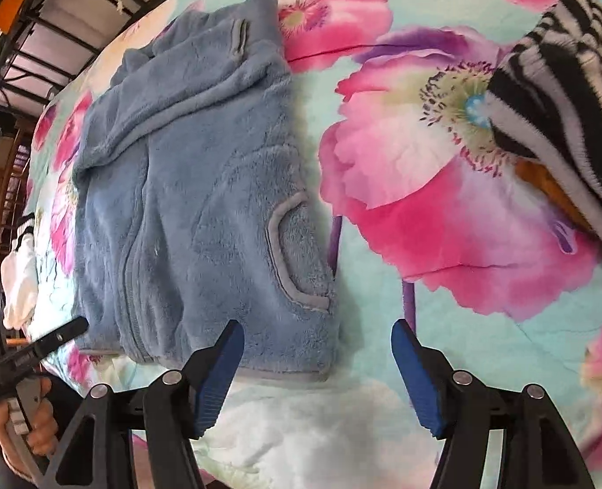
Is the spot at (369, 428) less than 6.4 centimetres away from where the picture was taken? (Y/N)
N
What is the distance between the spot at (545, 267) and the spot at (299, 110), measured point to point in centimeters?
approximately 21.1 centimetres
What's the camera depth reading for the spot at (402, 300) in centimeters?
approximately 14.9 centimetres
Camera-wise, the spot at (299, 110) or the spot at (545, 267), which is closer?
the spot at (545, 267)
